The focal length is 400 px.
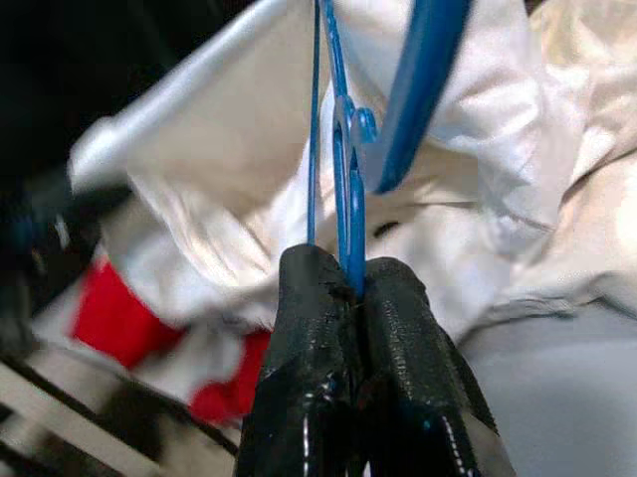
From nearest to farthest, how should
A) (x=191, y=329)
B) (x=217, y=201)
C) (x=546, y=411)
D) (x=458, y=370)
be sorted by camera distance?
(x=458, y=370) → (x=546, y=411) → (x=217, y=201) → (x=191, y=329)

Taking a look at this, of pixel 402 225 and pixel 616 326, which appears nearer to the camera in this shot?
pixel 616 326

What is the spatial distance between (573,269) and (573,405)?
64mm

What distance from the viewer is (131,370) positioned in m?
0.437

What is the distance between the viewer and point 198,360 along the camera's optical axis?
37.8cm

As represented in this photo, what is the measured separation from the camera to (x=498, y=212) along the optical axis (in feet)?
0.687

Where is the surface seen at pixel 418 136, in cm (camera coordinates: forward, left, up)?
(5.3, -1.4, 1.4)

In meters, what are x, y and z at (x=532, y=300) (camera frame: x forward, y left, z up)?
(0.207, -0.113, -0.034)

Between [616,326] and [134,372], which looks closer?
[616,326]

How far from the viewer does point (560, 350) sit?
206 millimetres

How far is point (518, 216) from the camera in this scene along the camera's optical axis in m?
0.201

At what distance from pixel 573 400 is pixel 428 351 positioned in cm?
17.3

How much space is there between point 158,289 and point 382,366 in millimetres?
228

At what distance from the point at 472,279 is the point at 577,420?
78 millimetres

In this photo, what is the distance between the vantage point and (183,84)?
0.210 metres

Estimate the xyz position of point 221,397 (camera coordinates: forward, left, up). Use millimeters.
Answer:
(269, 65, -109)

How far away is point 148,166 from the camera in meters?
0.224

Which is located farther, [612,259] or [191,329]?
[191,329]

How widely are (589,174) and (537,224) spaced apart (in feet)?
0.247

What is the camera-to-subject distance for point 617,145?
24.5 cm

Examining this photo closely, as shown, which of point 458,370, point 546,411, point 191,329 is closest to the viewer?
point 458,370

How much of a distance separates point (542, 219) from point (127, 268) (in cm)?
24.6

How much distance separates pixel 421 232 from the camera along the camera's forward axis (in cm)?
25.0
